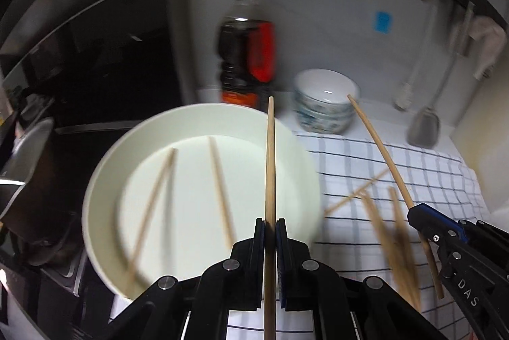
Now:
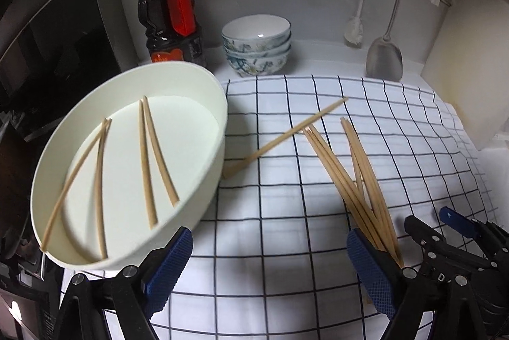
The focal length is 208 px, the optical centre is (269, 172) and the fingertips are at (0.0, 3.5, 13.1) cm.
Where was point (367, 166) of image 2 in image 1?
[405, 230]
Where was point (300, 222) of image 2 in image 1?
[352, 276]
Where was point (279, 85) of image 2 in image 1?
[341, 147]
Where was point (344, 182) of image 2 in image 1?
[388, 244]
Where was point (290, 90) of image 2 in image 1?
[350, 153]
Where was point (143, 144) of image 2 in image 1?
[220, 188]
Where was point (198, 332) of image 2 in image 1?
out of view
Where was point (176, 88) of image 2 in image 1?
[250, 135]
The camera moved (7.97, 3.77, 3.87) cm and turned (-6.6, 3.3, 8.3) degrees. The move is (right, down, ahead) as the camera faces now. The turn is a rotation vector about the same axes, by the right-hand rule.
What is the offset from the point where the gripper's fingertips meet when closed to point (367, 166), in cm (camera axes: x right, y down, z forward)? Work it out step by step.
In image 1: (405, 230)
Lens distortion: too large to triangulate
Depth by eye ≈ 24.7 cm
Right of the camera ≈ 12.7 cm
Down from the camera ≈ -0.8 cm
Offset = (right, down, depth) − fingertips = (12.7, -0.8, 24.7) − (0.0, 3.5, 13.1) = (12.7, -4.3, 11.6) cm
Between the fingers? no
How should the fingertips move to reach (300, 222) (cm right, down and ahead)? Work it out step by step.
In image 1: (352, 276)
Lens distortion: too large to triangulate
Depth by eye ≈ 21.0 cm
Right of the camera ≈ 3.2 cm
Down from the camera ≈ 5.2 cm
Offset = (right, down, depth) − fingertips = (3.2, 5.2, 21.0) − (0.0, 3.5, 13.1) = (3.2, 1.7, 7.9) cm
Between the fingers? no
